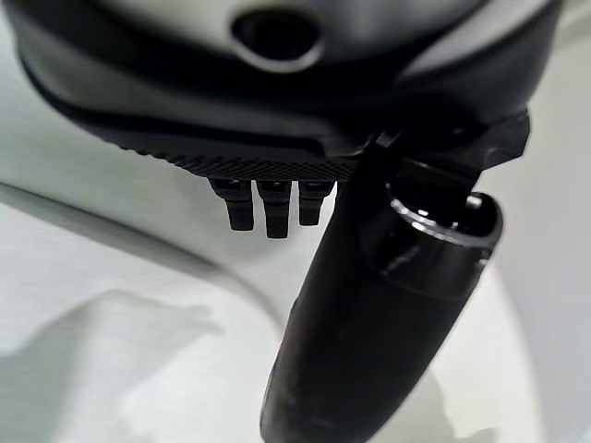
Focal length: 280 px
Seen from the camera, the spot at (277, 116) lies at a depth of 0.057 meters.
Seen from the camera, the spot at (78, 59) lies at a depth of 0.047 meters.
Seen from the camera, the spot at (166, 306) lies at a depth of 0.314 meters.
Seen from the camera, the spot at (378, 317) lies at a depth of 0.064 meters.
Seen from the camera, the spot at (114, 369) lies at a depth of 0.260 meters.
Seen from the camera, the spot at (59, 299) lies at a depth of 0.239 meters.
